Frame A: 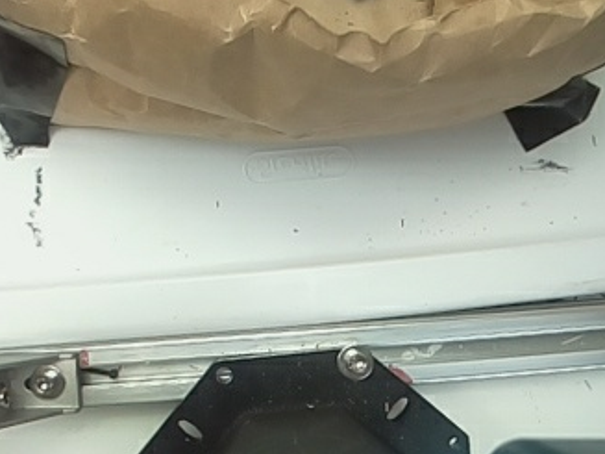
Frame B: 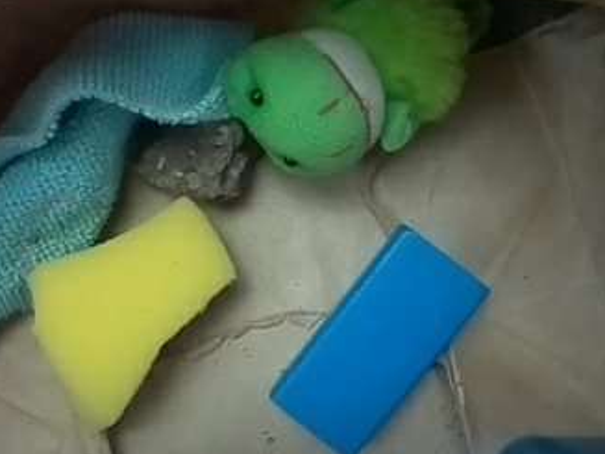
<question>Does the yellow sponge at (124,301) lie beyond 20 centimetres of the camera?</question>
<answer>No.</answer>
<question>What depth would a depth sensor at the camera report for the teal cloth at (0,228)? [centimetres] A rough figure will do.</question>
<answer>15 centimetres.</answer>
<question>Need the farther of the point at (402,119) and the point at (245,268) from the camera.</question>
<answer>The point at (245,268).</answer>
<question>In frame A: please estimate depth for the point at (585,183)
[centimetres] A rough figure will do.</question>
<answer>29 centimetres.</answer>
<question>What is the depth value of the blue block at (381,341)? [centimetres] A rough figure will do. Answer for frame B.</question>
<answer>17 centimetres.</answer>
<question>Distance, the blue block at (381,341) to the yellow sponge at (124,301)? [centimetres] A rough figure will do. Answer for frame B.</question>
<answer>7 centimetres.</answer>
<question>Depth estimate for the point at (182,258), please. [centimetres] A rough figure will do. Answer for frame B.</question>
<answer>16 centimetres.</answer>
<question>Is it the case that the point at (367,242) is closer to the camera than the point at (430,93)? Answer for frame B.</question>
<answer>No.</answer>
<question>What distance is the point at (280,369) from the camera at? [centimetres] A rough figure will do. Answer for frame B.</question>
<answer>18 centimetres.</answer>
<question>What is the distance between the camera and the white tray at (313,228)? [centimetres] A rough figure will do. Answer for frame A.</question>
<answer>28 centimetres.</answer>
